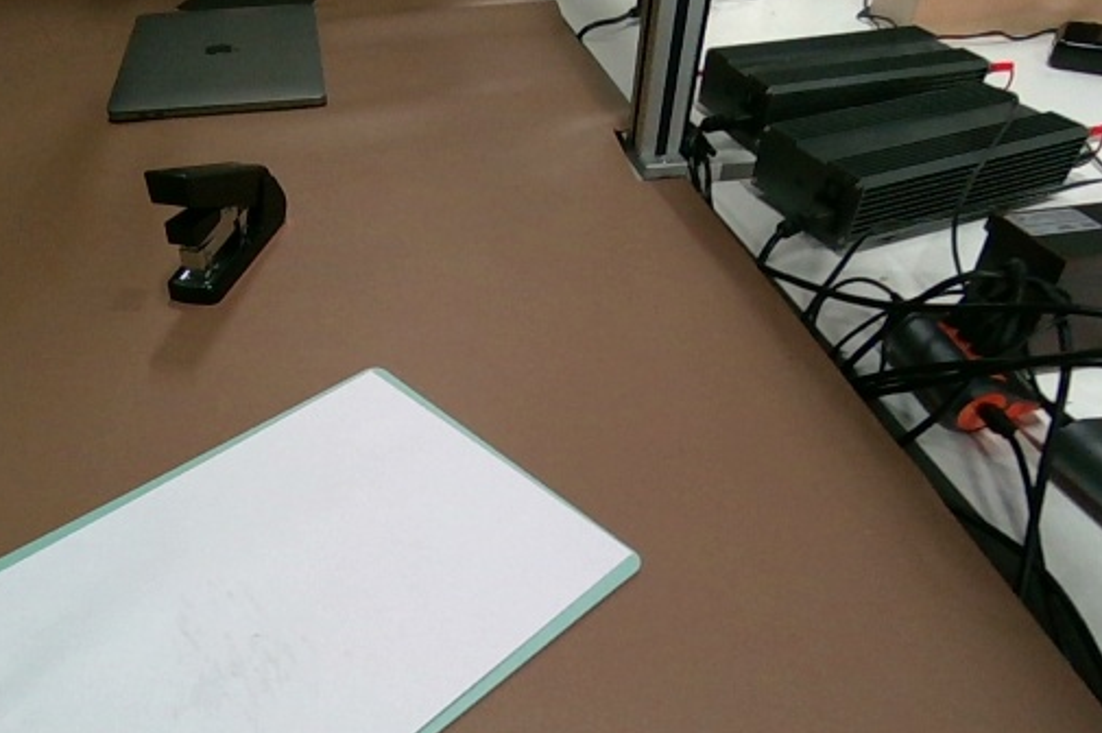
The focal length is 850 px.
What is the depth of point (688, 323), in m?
0.58
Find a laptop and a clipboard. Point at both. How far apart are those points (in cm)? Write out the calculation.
Laptop: pixel (219, 62), depth ≈ 91.5 cm
Clipboard: pixel (319, 587), depth ≈ 41.2 cm
Gap in the image plane ≈ 55.7 cm
Depth gap = 91.5 - 41.2 = 50.3 cm
Distance = √(gap in the image plane² + depth gap²) = √(55.7² + 50.3²) = 75.1 cm
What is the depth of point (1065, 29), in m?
0.98
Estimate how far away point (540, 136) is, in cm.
79.9
